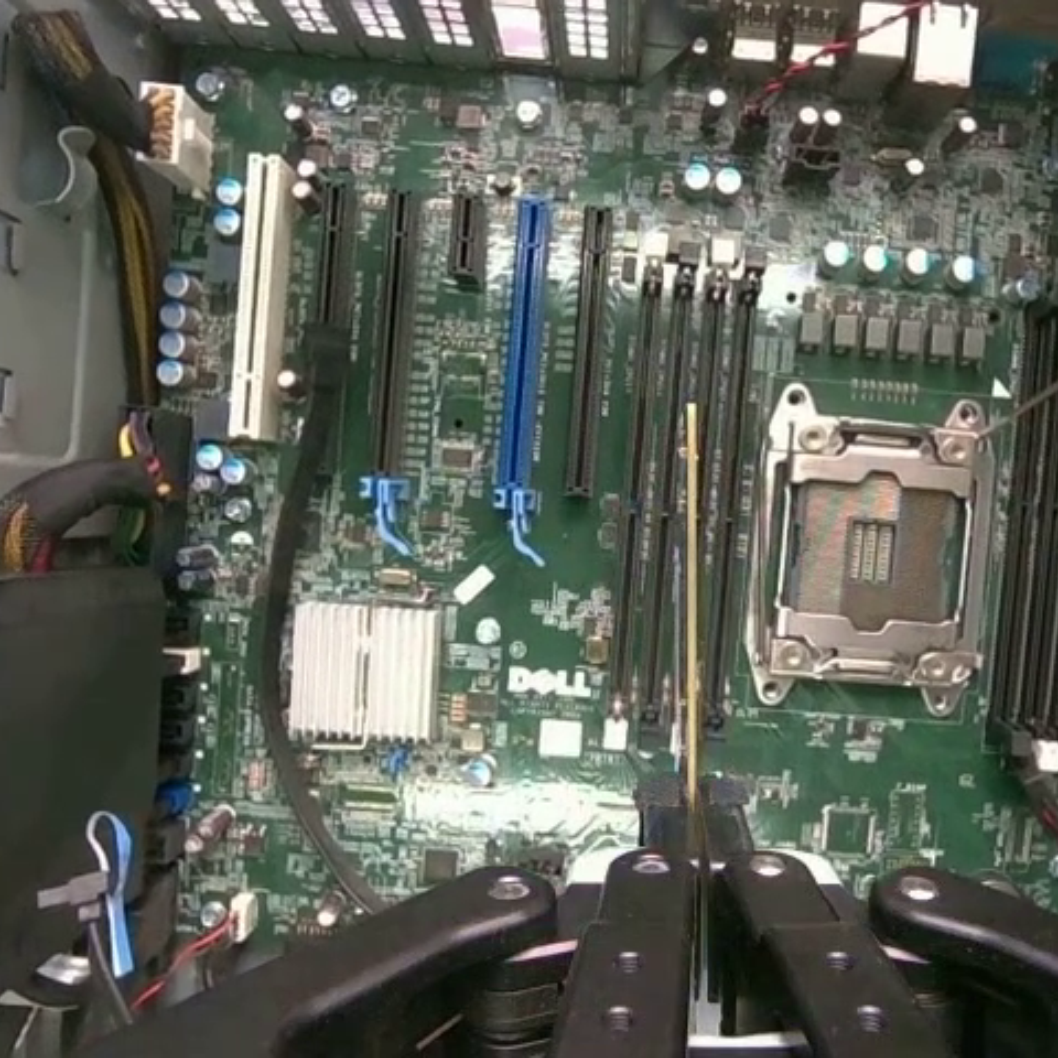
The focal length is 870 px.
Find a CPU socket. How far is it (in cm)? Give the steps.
Position in the image: (869, 563)
Opposite edges: (859, 682), (880, 421)
Apparent size = √((880 − 859)² + (682 − 421)²) = 262 px
True size ≈ 8.4 cm
Depth = focal length × true size / apparent size = 870 × 8.4 / 262 = 27.9 cm
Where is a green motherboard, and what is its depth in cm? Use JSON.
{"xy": [873, 776], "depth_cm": 28.5}
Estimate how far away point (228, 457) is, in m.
0.272
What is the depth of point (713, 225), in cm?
27.8
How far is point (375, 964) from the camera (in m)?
0.085
